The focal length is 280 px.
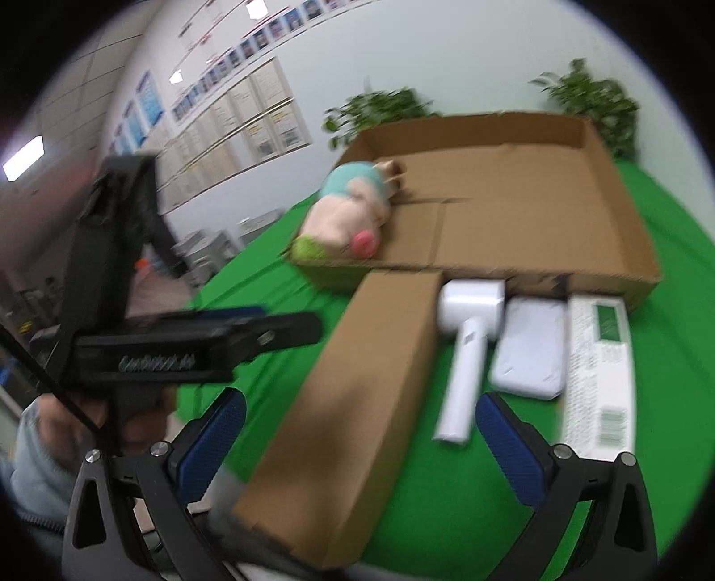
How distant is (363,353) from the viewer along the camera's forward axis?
21.2 centimetres

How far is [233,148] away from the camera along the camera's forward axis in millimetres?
1597

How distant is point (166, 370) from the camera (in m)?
0.084

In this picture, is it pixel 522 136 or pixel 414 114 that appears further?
pixel 414 114

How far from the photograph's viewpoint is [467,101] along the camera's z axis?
893mm

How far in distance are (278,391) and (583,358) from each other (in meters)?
0.303

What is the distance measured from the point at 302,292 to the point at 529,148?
48.0 centimetres

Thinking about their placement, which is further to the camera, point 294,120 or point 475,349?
point 294,120

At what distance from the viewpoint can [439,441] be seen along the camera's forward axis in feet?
0.654

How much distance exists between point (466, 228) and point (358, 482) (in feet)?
1.081

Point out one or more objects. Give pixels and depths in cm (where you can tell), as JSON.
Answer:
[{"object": "white-and-green printed box", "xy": [601, 371]}, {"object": "white hair dryer", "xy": [469, 353], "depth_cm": 21.0}]

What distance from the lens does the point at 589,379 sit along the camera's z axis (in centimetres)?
15.1

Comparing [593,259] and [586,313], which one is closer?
[586,313]

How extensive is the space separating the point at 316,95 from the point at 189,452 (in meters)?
1.628

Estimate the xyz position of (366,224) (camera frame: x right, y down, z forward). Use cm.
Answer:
(0.9, -11.1, 34.0)

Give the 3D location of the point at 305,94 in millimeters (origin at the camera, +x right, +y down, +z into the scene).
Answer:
(-298, -1192, 1150)

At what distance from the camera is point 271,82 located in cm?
113.4

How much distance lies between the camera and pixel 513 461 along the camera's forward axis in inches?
2.78
